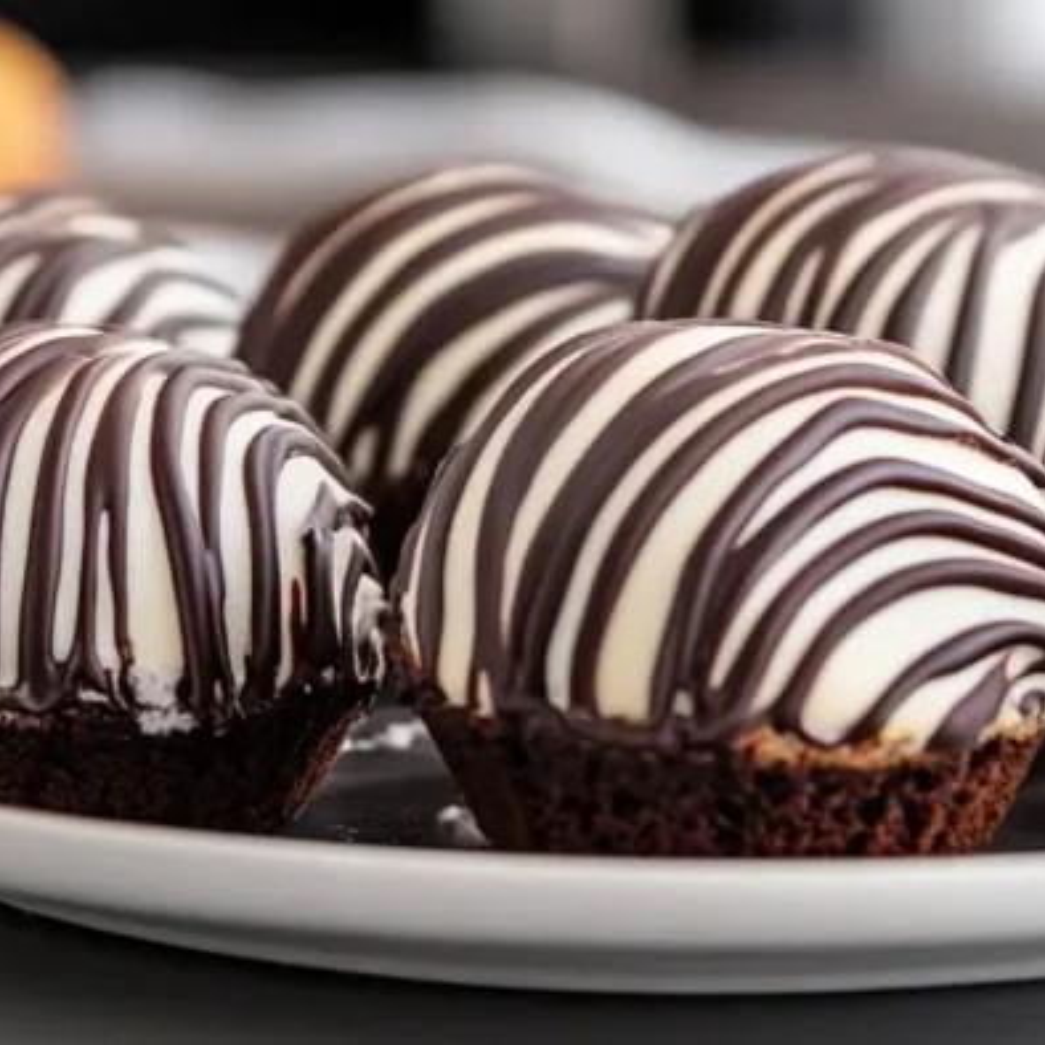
[request] Checking: how far is the spot at pixel [884, 470] from my camera right now? (in centimetres)
[reply] 47.1 cm
[request] Can you tell if the chocolate cake base at [720, 794] is more than 20 cm away from the camera?
[reply] yes
[request] Quick sanity check: the chocolate cupcake at [738, 600] more than 27 cm out from the camera?
[reply] yes
[request] What distance is the spot at pixel [96, 404] from the camera at? (in centimetres)
[reply] 49.3 cm
[request] farther from camera: the spot at pixel [876, 473] than the spot at pixel [1038, 351]?
[reply] no
